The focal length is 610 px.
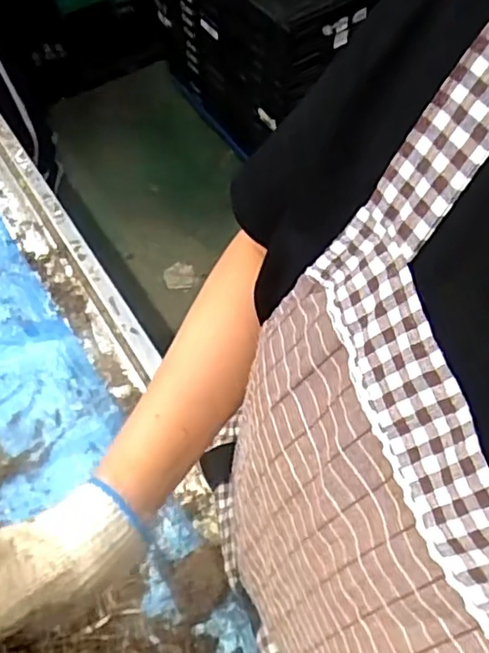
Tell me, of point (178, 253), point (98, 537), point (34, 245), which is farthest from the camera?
point (178, 253)

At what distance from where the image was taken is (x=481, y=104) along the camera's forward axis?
0.716 ft

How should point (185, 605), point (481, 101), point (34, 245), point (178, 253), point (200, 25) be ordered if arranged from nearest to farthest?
point (481, 101) < point (185, 605) < point (34, 245) < point (200, 25) < point (178, 253)

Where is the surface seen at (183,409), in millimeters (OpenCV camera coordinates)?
(-39, 52, 399)

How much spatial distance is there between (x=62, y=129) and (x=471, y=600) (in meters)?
1.712

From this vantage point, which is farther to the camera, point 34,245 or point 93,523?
point 34,245

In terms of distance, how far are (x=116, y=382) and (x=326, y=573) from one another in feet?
1.244

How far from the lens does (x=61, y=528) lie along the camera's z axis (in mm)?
347

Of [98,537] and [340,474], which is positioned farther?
[98,537]

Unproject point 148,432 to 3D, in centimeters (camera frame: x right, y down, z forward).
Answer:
(-5.9, 6.4, 38.8)

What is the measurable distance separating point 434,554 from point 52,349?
48.3 cm

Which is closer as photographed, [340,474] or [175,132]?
[340,474]

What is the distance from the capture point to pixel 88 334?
25.59 inches

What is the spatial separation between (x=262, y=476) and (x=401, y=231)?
155mm

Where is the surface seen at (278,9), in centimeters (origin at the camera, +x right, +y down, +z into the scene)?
(6.6, -62.1, 114.4)

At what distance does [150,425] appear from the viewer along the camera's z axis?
1.279 feet

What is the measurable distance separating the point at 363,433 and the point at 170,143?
4.953ft

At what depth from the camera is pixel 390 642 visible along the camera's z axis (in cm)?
26.4

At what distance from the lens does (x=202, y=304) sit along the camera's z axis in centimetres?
43.6

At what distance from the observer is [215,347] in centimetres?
40.7

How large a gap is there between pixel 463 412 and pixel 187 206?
1.443m

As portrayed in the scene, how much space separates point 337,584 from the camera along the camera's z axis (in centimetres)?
28.9

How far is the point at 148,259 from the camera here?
5.232ft
